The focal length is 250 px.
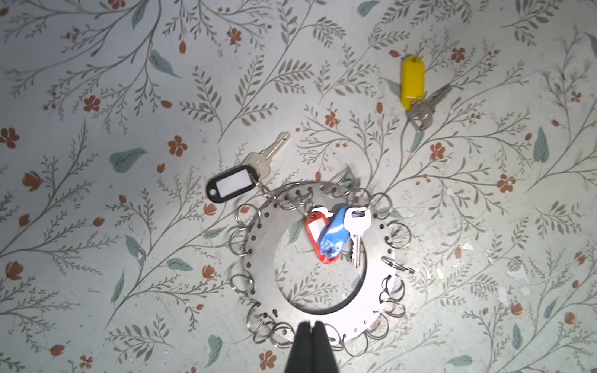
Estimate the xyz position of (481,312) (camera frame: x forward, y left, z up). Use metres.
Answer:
(0.234, -0.179, -0.115)

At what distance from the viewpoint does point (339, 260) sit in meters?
0.234

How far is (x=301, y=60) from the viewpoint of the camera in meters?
0.238

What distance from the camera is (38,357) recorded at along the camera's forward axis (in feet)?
0.745

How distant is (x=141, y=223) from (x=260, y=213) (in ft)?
0.351

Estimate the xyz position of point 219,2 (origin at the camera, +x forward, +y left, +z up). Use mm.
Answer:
(238, 72, 158)

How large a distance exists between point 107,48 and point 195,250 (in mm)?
187

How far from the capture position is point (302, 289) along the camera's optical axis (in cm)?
23.3

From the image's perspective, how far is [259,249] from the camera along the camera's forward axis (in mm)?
228

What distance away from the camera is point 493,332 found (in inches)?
9.19

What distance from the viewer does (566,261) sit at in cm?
23.6

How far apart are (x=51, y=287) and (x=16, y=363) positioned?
0.223ft

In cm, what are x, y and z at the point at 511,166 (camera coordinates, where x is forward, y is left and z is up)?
(23.8, -21.1, 1.8)

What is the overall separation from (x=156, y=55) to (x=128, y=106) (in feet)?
0.165

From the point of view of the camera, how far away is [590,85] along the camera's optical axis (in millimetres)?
241

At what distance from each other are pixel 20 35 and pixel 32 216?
148 mm

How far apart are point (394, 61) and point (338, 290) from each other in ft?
0.692

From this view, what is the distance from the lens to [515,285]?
9.25 inches
